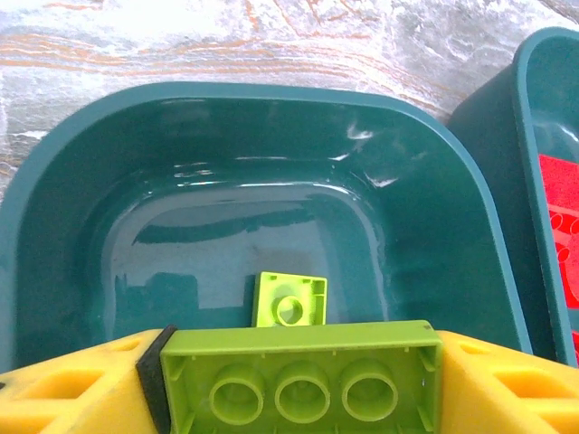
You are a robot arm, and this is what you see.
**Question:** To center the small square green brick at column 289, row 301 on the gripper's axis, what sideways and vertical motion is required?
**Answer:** 0.4 cm left; 2.8 cm down.

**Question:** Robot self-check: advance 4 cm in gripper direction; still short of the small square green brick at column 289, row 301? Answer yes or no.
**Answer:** Yes.

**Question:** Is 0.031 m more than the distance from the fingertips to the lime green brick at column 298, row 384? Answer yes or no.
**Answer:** Yes.

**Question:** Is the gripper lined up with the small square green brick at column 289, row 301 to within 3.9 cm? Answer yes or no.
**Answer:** Yes.

